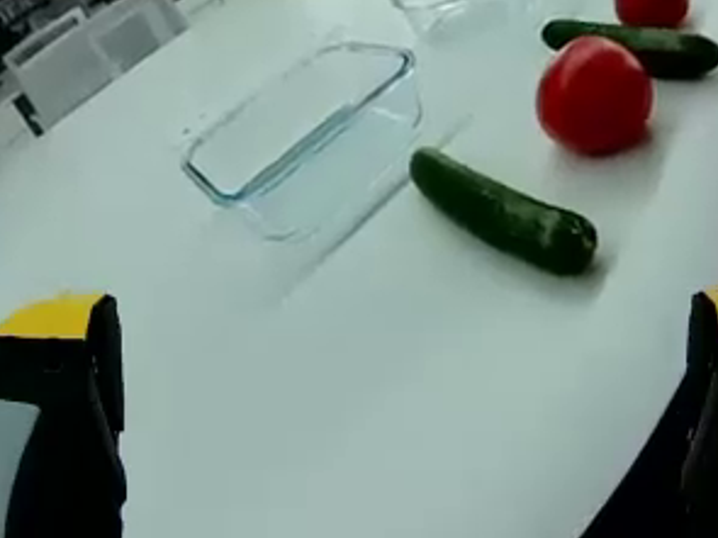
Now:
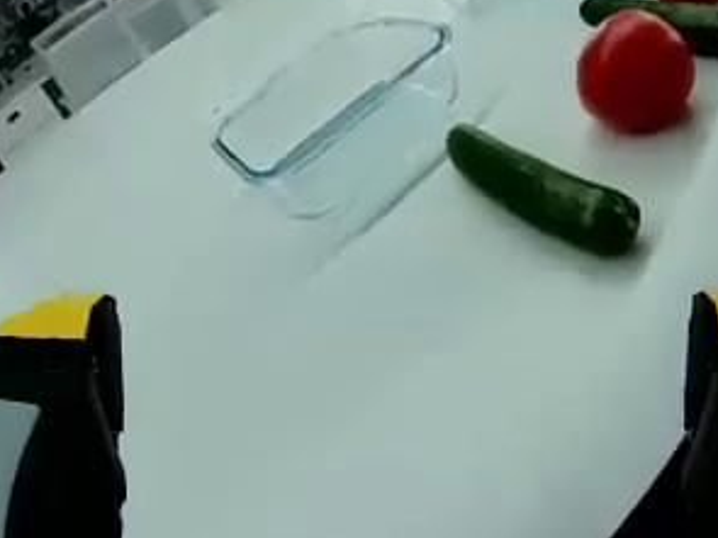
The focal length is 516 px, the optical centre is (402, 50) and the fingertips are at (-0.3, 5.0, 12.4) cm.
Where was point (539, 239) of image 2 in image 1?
[500, 260]
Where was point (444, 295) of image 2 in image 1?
[409, 315]
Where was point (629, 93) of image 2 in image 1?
[587, 118]
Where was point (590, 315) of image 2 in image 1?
[550, 334]
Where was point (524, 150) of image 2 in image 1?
[486, 174]
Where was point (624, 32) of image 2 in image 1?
[582, 59]
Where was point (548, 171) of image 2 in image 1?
[508, 194]
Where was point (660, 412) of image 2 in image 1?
[620, 425]
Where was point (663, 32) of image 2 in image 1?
[621, 58]
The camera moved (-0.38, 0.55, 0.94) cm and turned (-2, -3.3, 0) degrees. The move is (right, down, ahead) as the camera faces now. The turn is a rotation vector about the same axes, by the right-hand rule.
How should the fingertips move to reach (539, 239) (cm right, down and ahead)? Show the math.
Same point in image 1: (500, 260)
Lens distortion: too large to triangulate
Depth ≈ 26.0 cm
Right of the camera ≈ 7.4 cm
Down from the camera ≈ 10.3 cm
Offset = (right, down, depth) - fingertips = (7.4, 10.3, 26.0) - (-0.3, 5.0, 12.4) = (7.7, 5.3, 13.6) cm
Between the fingers? no
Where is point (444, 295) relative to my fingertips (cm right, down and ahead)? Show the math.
Same point in image 1: (409, 315)
Lens distortion: too large to triangulate
Depth ≈ 25.3 cm
Right of the camera ≈ 2.2 cm
Down from the camera ≈ 13.1 cm
Offset = (right, down, depth) - fingertips = (2.2, 13.1, 25.3) - (-0.3, 5.0, 12.4) = (2.5, 8.1, 12.9) cm
Between the fingers? no
